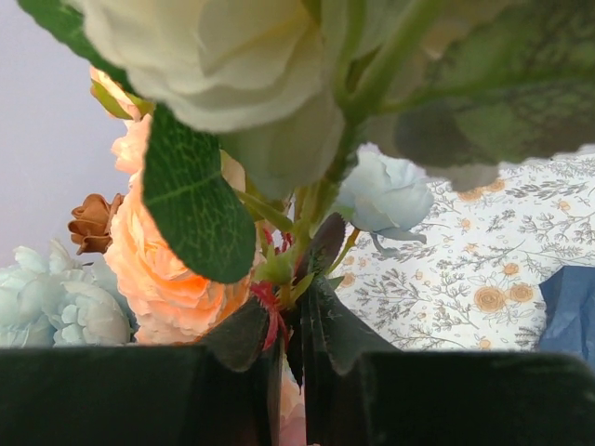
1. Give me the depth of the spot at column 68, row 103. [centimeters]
Approx. 39.9 cm.
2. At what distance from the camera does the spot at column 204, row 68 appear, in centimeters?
Approx. 6.8 cm.
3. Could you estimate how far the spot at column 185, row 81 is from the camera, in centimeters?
Approx. 7.0 cm.
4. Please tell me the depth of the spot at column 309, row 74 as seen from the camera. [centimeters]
Approx. 7.1 cm.
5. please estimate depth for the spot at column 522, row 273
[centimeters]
Approx. 54.5 cm.
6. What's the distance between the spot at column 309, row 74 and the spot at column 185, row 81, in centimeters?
Approx. 2.2 cm.
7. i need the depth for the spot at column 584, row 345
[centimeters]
Approx. 44.3 cm.
